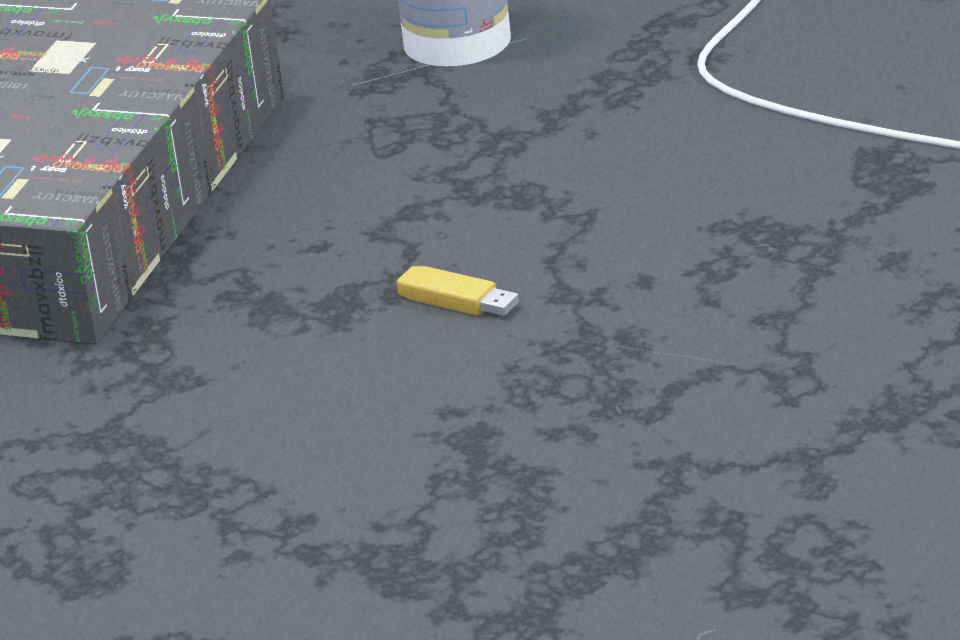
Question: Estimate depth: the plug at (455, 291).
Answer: 1.41 metres

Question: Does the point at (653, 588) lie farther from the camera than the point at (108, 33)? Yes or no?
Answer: No

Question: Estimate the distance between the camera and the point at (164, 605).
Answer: 1.26 metres

